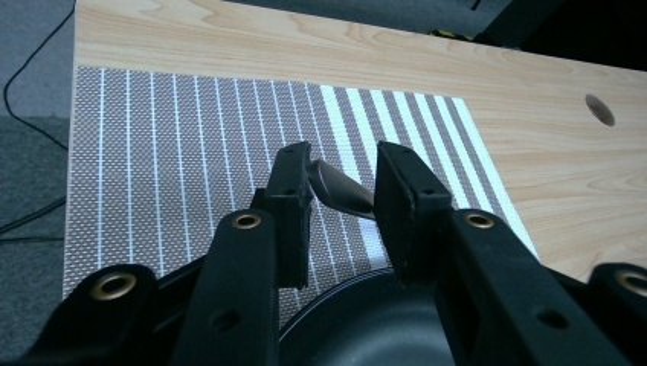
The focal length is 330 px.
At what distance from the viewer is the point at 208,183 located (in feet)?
0.613

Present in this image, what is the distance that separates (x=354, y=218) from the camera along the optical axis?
212mm

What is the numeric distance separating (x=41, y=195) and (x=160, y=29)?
2.365ft

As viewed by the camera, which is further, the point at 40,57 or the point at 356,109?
the point at 40,57

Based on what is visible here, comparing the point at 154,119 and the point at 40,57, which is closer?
the point at 154,119

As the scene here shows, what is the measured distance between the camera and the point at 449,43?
1.153 feet

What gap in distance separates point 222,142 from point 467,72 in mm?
267

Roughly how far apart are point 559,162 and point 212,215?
1.099ft

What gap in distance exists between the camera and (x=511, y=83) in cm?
36.4

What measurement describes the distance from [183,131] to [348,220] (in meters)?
0.113

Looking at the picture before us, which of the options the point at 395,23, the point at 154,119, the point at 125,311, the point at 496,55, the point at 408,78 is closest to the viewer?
the point at 125,311

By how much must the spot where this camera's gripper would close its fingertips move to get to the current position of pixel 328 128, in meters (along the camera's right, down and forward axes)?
(-0.001, -0.034, 0.128)

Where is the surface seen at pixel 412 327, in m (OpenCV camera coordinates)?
(0.049, 0.080, 0.183)

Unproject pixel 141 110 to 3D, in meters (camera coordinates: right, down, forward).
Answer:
(-0.106, -0.042, 0.191)

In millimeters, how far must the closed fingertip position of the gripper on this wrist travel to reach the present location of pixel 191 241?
102

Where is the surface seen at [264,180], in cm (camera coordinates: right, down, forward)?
(-3.6, -0.2, 20.1)

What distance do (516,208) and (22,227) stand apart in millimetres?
889

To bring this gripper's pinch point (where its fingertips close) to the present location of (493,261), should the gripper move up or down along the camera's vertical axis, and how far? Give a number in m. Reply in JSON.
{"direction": "down", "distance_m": 0.019}

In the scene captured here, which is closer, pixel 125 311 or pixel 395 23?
pixel 125 311

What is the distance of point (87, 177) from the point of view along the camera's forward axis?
16.6 cm

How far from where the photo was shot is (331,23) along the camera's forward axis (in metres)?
0.292

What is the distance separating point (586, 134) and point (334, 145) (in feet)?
1.081

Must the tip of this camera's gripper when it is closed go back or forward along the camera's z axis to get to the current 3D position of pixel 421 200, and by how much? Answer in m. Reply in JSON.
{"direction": "back", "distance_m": 0.030}

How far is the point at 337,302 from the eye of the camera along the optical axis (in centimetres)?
16.0

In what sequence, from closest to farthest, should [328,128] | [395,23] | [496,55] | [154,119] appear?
[154,119], [328,128], [496,55], [395,23]

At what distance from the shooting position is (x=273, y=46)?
0.830ft

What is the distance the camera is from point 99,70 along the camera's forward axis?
193 mm
